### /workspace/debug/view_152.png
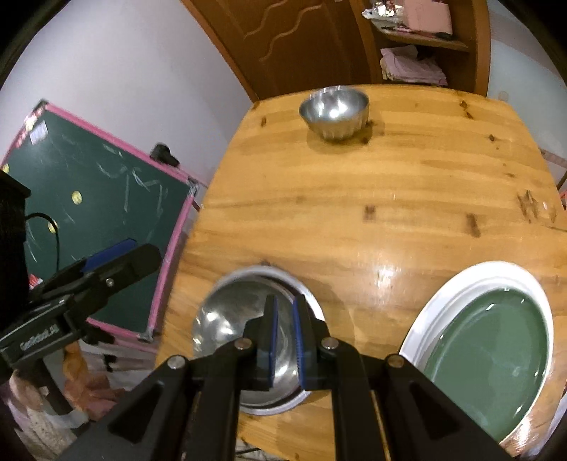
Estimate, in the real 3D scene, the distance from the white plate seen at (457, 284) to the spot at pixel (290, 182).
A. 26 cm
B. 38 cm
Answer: A
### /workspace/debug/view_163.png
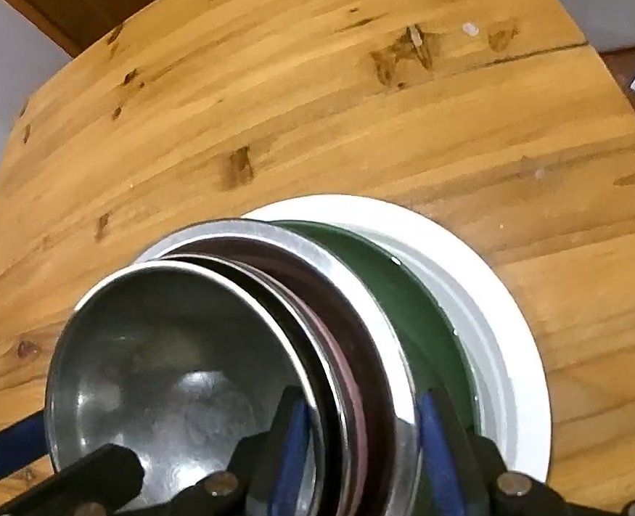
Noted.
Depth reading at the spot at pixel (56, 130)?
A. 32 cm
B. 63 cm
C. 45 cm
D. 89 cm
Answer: C
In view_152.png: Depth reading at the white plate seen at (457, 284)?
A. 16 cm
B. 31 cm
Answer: A
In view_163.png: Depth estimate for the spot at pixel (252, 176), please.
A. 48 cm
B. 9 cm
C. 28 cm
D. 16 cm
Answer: C
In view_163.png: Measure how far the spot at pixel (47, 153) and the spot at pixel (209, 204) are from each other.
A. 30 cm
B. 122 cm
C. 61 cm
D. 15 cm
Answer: A
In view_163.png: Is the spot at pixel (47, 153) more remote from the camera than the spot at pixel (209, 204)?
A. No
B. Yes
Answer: B
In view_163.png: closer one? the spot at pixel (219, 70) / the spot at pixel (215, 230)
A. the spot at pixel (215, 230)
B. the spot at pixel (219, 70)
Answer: A
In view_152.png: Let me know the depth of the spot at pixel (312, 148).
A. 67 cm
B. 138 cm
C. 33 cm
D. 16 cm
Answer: C
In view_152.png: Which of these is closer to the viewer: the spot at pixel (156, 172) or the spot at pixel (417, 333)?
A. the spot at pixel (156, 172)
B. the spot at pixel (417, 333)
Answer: B
